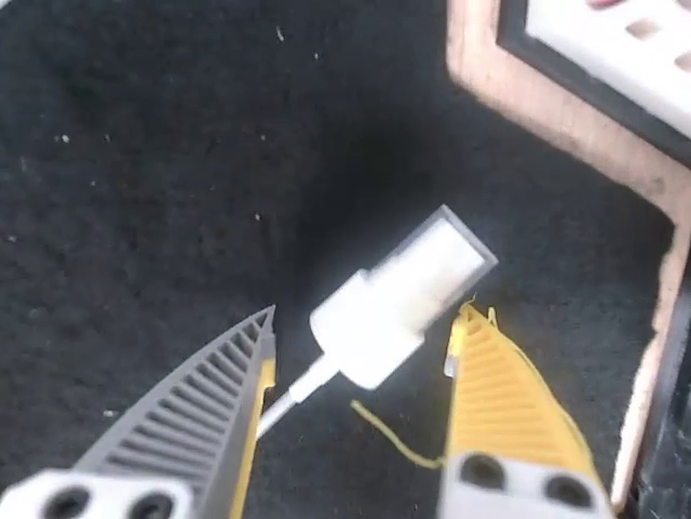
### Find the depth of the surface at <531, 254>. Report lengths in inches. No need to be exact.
6 inches from the camera.

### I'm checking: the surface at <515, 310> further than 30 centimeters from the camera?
Nope.

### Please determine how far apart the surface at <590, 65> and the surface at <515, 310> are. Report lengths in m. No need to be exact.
Best guess: 0.07 meters.

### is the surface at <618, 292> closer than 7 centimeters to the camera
Nope.

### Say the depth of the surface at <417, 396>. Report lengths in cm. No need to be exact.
Maybe 16 centimeters.

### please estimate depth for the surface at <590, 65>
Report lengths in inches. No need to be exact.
Roughly 5 inches.

